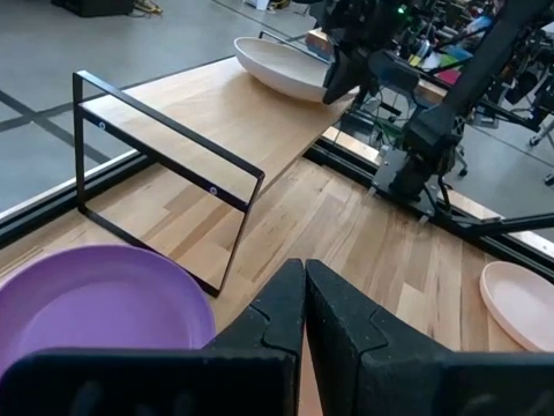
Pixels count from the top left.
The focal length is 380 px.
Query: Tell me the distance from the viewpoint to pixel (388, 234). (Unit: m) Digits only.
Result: 0.633
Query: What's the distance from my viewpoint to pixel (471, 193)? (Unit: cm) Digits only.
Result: 280.6
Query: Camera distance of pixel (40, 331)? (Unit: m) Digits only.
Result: 0.329
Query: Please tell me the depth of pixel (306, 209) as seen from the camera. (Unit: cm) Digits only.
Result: 60.9
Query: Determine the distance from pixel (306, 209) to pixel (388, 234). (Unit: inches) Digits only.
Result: 5.8
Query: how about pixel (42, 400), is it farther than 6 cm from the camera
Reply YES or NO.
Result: NO.
